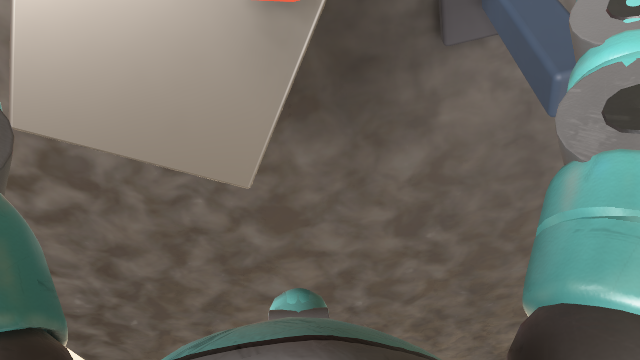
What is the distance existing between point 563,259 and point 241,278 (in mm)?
582

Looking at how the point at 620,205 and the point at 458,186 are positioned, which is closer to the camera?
the point at 620,205

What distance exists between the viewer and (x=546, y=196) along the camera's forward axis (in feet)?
0.249

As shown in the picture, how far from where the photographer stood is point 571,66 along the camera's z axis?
0.801 feet

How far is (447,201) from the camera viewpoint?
1.743 ft

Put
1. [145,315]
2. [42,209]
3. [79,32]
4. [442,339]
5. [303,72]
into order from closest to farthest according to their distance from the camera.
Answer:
[79,32], [303,72], [42,209], [145,315], [442,339]

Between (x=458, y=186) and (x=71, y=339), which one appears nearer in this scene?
(x=458, y=186)

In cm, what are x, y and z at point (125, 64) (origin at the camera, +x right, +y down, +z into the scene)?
(-9.3, -5.5, 23.0)

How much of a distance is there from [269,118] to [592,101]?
0.634 feet

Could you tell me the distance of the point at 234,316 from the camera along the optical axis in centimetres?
68.8

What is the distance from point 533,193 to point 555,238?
50.6 cm

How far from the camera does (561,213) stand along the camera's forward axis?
2.69 inches

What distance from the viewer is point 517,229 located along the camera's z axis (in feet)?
1.892

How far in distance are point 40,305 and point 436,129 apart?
424 mm

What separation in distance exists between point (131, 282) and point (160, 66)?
450 millimetres

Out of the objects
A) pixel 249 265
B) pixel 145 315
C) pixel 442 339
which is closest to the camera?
pixel 249 265

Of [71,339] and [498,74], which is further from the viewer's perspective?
[71,339]

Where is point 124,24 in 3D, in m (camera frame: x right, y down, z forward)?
(-0.089, -0.070, 0.218)

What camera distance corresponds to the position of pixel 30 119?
24.5 cm

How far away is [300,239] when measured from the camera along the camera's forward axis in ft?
1.855

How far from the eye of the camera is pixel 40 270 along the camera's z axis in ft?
0.214

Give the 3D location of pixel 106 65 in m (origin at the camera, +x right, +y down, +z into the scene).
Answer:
(-0.102, -0.055, 0.230)

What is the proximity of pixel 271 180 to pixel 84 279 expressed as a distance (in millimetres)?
293
